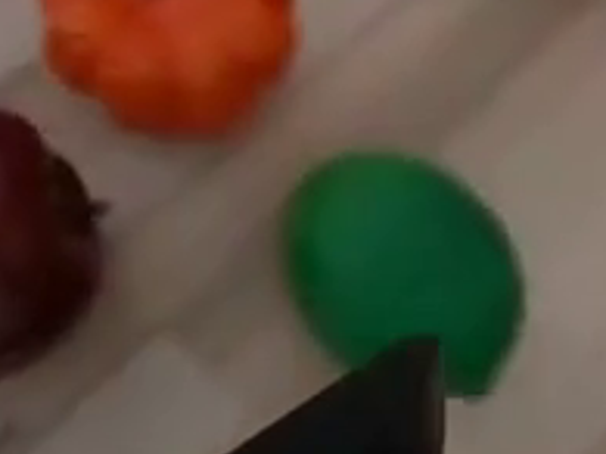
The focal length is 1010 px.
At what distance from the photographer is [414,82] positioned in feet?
1.217

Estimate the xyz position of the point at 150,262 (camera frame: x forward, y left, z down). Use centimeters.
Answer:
(35.9, 4.8, 1.2)

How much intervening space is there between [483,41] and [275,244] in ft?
0.351

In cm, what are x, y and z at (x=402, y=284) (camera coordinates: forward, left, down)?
(29.9, -2.9, 1.7)

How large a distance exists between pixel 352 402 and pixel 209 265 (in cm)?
27.2

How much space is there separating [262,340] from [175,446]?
4.3cm

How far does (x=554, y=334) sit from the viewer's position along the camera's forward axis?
35.5 cm

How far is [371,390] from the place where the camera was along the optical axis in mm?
93

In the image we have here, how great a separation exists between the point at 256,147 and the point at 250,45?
0.185 ft

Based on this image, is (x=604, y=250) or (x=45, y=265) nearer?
(x=45, y=265)

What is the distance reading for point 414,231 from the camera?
305mm

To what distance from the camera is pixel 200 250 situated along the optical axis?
14.17 inches

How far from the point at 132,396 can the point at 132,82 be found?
0.339 feet

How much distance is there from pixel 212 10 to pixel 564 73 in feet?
0.446

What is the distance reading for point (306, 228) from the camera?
1.031 ft

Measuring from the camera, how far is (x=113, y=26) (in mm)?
317

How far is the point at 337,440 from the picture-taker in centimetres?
8.1

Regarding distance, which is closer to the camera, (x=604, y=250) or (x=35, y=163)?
(x=35, y=163)

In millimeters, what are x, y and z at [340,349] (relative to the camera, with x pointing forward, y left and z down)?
(310, -12, 37)

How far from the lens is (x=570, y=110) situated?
37.0cm
